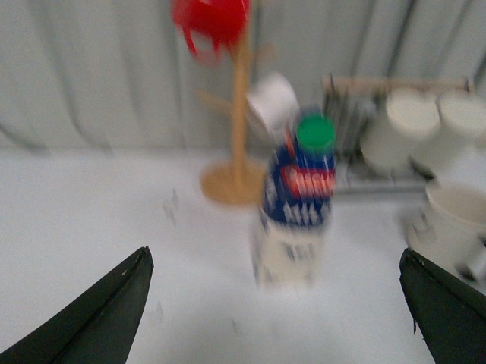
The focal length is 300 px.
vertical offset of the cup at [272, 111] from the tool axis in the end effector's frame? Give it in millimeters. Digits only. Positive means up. -57
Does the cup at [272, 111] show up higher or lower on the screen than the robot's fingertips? higher
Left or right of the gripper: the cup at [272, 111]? right
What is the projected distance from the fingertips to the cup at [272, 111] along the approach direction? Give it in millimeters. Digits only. 359
